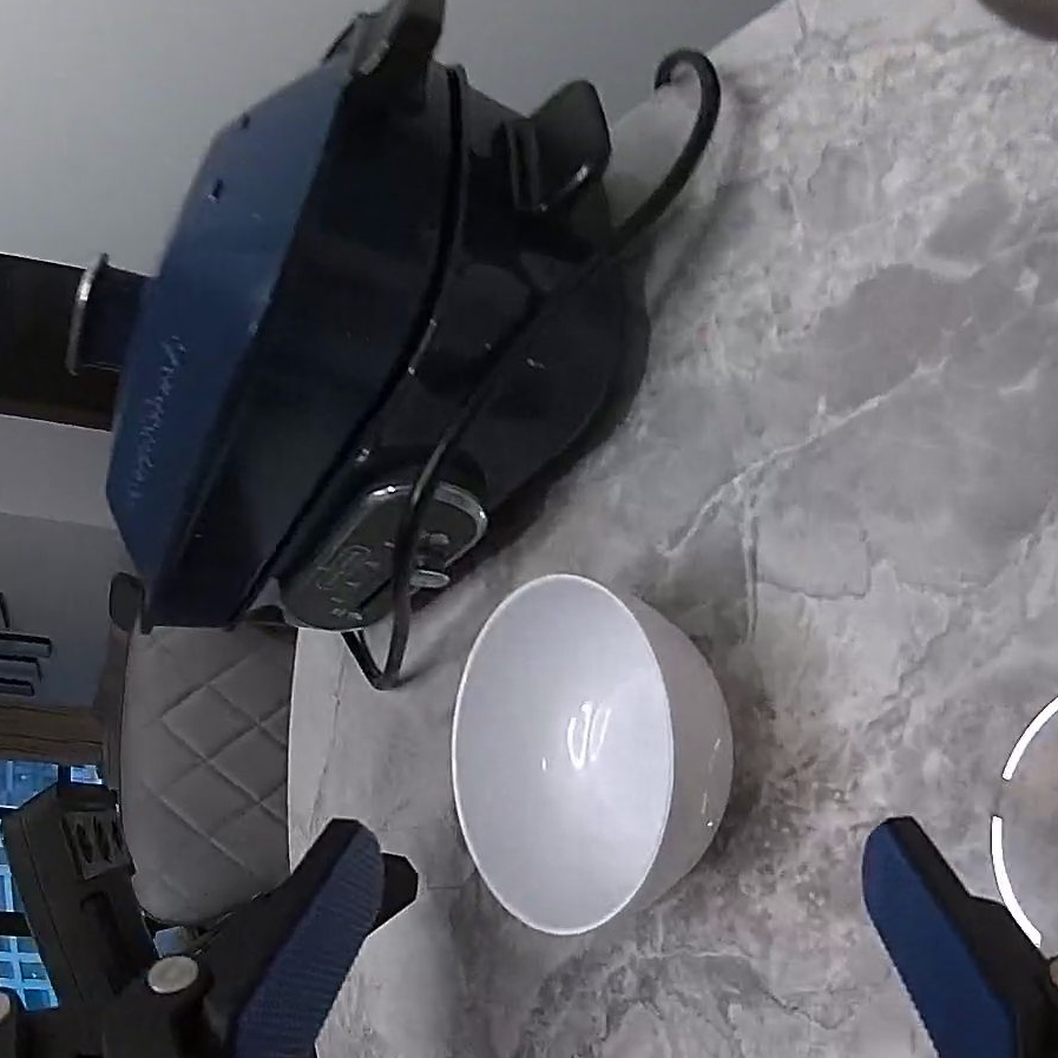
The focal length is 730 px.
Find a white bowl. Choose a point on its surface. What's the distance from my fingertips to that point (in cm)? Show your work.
Where the fingertips would meet: at (625, 836), depth ≈ 12.9 cm
White bowl: at (592, 740), depth ≈ 27.3 cm
Forward = object depth - fingertip depth = 27.3 - 12.9 = 14.4 cm
Right of the fingertips ≈ -1.1 cm
Down from the fingertips ≈ 0.3 cm
Straight-line distance = √(forward² + right² + down²) = √(14.4² + (-1.1)² + 0.3²) = 14.4 cm
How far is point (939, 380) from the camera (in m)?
0.197
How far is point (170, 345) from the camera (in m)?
0.253
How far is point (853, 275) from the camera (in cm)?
22.3
